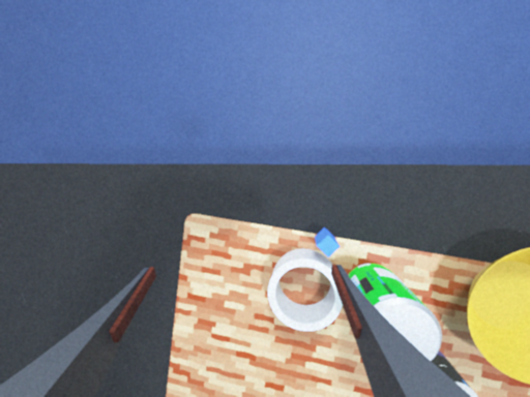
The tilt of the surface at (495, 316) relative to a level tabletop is 0°.
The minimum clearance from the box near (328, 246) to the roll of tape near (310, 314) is 12 millimetres.
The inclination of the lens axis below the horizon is 80°.
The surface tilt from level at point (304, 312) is 90°.
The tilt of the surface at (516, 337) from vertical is 35°.
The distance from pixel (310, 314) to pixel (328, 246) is 108 millimetres.
